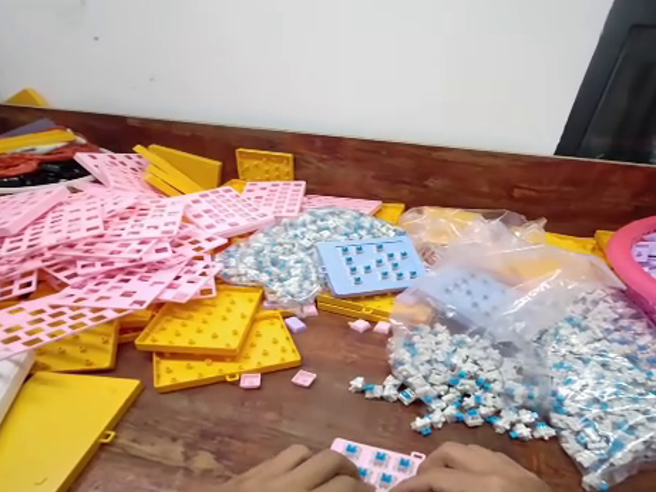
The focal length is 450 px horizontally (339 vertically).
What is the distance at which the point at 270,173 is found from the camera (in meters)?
0.830

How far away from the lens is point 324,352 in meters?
0.477

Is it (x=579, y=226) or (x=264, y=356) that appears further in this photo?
(x=579, y=226)

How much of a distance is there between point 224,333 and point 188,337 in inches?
1.42

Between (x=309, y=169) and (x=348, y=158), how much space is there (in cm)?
7.8

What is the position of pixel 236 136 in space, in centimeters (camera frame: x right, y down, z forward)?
(-15.6, -25.2, 82.9)

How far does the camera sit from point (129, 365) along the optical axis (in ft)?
1.523

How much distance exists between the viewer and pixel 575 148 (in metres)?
0.675

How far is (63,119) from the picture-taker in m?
0.896

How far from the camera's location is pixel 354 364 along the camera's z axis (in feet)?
1.504

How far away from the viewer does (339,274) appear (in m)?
0.545

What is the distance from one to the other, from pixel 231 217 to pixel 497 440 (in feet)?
1.617

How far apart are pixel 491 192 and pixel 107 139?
2.249ft

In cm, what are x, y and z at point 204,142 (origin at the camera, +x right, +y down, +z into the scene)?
(-21.3, -24.0, 83.7)

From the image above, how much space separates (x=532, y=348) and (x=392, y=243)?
239 mm

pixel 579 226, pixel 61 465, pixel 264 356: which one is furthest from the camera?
pixel 579 226

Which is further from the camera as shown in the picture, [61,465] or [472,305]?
[472,305]

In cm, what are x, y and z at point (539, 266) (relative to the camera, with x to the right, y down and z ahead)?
(28.9, 3.8, 59.3)

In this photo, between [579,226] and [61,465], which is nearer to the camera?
[61,465]

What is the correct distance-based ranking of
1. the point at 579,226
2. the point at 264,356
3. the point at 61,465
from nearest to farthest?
the point at 61,465, the point at 264,356, the point at 579,226

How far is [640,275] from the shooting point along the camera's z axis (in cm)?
43.5

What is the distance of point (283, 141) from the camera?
789 mm

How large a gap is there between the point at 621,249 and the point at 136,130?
31.45 inches
